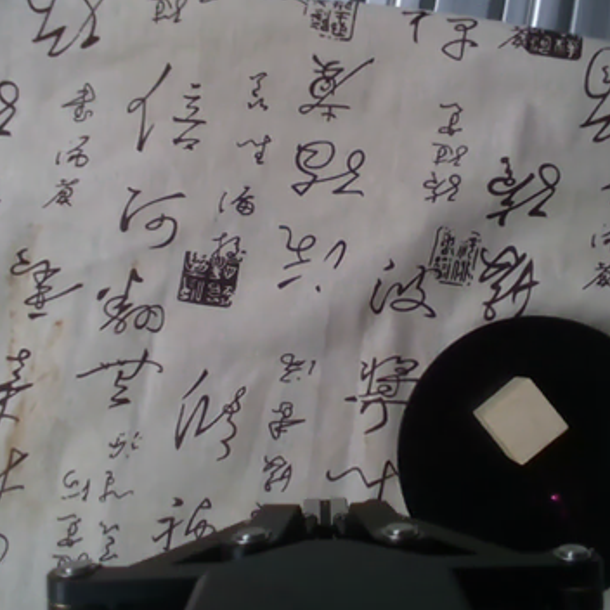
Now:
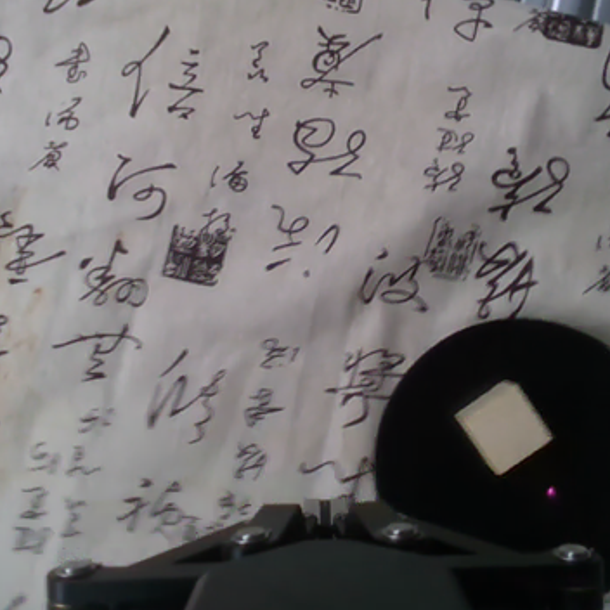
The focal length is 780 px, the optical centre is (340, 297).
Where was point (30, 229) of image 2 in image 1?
[46, 264]
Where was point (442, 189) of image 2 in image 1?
[442, 200]
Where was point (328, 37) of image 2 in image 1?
[323, 64]
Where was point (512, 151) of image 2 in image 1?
[504, 160]
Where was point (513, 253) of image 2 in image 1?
[513, 256]
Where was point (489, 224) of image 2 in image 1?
[488, 230]
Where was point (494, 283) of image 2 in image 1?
[497, 285]
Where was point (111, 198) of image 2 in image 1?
[124, 229]
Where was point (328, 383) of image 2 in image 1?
[347, 392]
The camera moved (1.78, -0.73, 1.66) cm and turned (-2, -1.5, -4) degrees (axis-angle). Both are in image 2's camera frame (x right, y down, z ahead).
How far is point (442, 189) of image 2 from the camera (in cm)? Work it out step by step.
Same point in image 1: (442, 200)
Lens distortion: small
Corrected for the turn = (442, 200) rotated by (2, 1.5, 4) degrees = (471, 180)
Shift in x = 471 - 442 = 29 px
Pixels from centre = 471 - 340 = 131 px
Depth = (focal length × move right - pixels from centre × move ahead) / shift = (780 × 1.78 - 131 × 1.66) / 29 = (1388.4 - 217.46) / 29 = 1170.94 / 29 = 40.4 cm
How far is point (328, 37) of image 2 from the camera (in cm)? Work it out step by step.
Same point in image 1: (323, 64)
Lens distortion: small
Corrected for the turn = (323, 64) rotated by (2, 1.5, 4) degrees = (361, 34)
Shift in x = 361 - 328 = 33 px
Pixels from centre = 361 - 340 = 21 px
Depth = (focal length × move right - pixels from centre × move ahead) / shift = (780 × 1.78 - 21 × 1.66) / 33 = (1388.4 - 34.86) / 33 = 1353.54 / 33 = 41.0 cm
